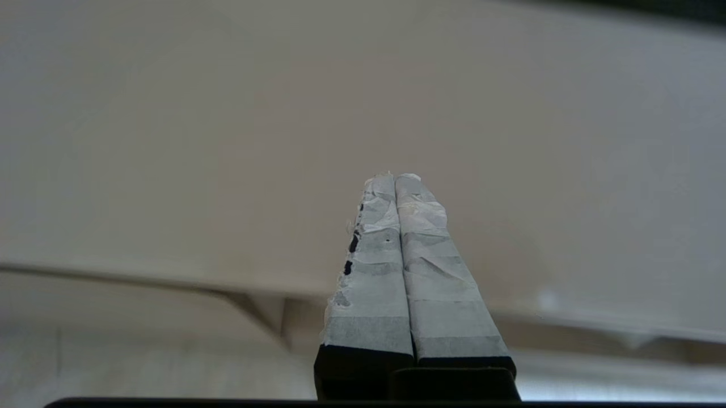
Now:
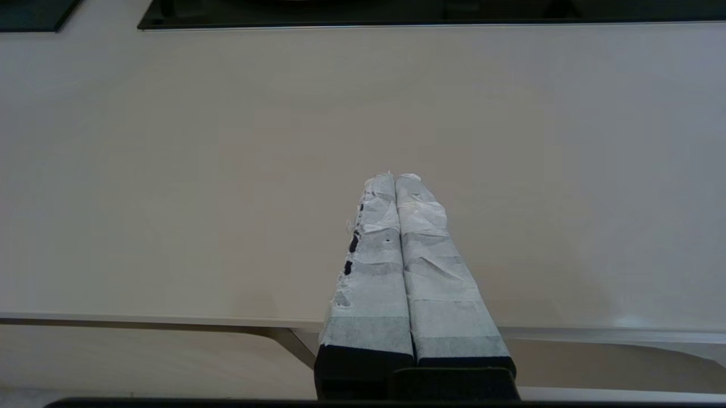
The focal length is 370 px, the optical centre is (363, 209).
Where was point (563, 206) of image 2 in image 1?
[521, 194]
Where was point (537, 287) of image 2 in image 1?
[487, 269]
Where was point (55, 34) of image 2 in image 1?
out of view
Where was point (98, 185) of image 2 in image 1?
[26, 112]
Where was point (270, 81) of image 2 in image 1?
[238, 17]
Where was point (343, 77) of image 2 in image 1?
[320, 26]
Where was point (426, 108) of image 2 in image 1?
[404, 74]
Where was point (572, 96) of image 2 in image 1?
[546, 83]
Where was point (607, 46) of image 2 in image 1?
[586, 36]
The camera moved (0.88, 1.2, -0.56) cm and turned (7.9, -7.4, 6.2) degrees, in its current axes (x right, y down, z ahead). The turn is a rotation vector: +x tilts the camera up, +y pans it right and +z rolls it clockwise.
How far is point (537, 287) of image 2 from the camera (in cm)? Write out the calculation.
Match in image 1: (487, 269)
Lens distortion: small
Corrected for the turn = (487, 269) rotated by (-7.9, 7.4, -6.2) degrees = (557, 310)
Parallax in y = 310 - 287 = 23 px
Pixels from centre = 310 - 209 = 101 px
Depth = (focal length × move down - pixels from centre × move ahead) / parallax = (370 × 1.2 - 101 × (-0.56)) / 23 = (444 - (-56.56)) / 23 = 500.56 / 23 = 21.8 cm
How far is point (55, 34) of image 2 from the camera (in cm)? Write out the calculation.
Match in image 1: out of view, so can't triangulate
Estimated depth ≈ 37.0 cm
